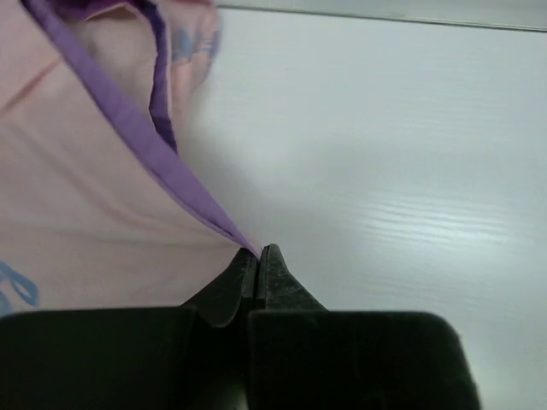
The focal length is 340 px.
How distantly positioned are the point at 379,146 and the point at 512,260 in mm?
103

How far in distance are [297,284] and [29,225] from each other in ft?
0.539

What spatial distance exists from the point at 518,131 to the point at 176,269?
208 mm

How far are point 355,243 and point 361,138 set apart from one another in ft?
0.202

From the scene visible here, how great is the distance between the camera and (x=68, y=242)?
0.178m

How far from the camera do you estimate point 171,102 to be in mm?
187

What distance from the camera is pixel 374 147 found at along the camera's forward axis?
19.7cm

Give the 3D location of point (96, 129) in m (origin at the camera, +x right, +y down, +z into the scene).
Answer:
(-0.097, -0.043, 0.179)

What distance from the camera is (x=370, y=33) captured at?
0.197 m

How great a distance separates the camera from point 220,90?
0.663 ft

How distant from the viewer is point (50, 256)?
0.178 metres

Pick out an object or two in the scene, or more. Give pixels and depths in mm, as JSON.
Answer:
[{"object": "cloth", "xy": [77, 188], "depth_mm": 177}]

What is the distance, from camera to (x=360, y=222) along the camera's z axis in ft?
0.649

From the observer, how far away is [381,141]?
0.196 m

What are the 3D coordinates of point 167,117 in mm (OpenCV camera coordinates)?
(-60, -51, 185)
